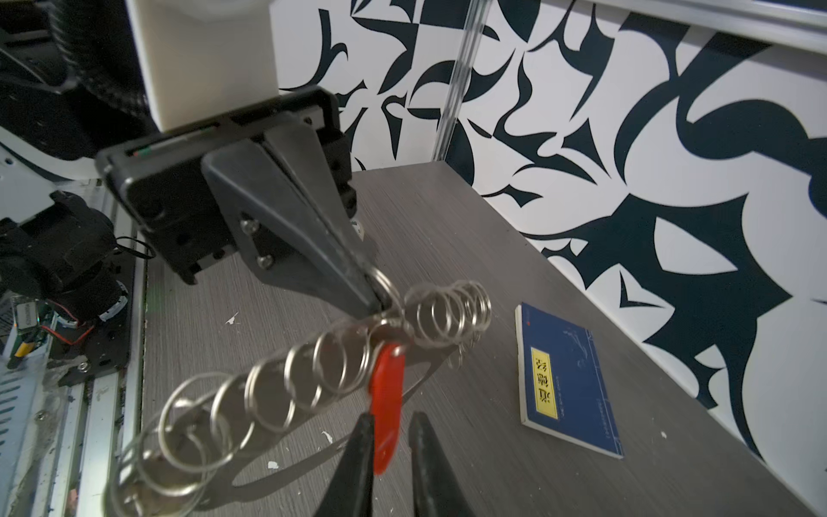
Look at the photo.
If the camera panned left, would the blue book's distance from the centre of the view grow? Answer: yes
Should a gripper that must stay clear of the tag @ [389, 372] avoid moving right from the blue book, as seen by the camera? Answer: no
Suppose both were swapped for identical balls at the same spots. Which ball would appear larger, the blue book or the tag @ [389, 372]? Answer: the tag
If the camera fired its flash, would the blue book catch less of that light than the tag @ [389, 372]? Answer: yes
